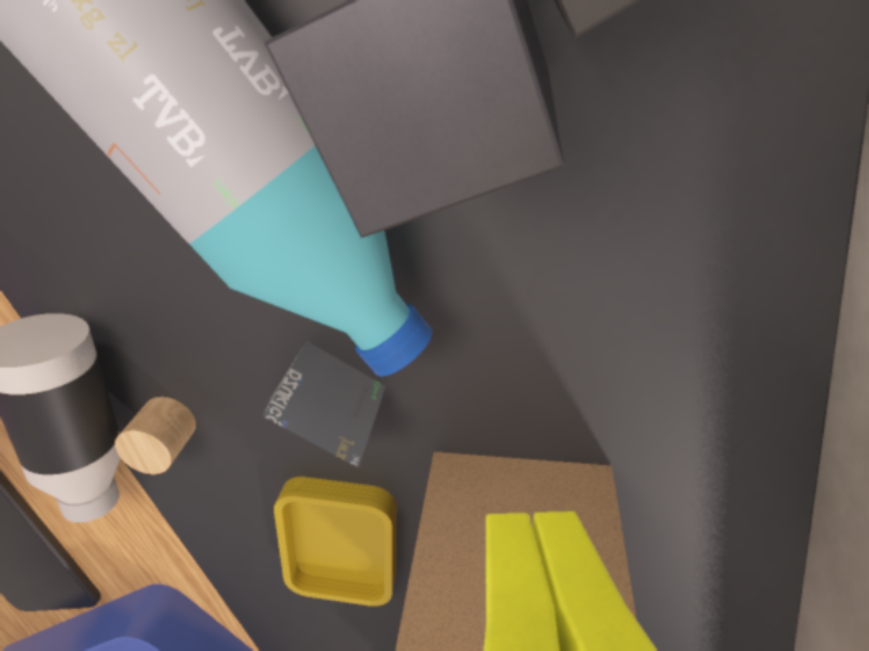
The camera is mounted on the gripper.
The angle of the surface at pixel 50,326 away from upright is 0°.
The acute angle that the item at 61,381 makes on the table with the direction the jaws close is 86°.
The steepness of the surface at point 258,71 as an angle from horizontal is 67°.
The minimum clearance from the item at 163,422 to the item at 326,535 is 2.4 inches.
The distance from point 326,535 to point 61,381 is 6.8 inches.
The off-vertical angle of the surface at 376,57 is 90°.
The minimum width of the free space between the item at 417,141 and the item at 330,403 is 5.0 inches.
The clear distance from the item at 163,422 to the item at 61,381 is 0.2 inches.
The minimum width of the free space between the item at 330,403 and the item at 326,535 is 1.3 inches.
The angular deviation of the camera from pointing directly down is 32°.
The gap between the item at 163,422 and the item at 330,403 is 2.0 inches.
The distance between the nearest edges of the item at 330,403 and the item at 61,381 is 3.3 inches.
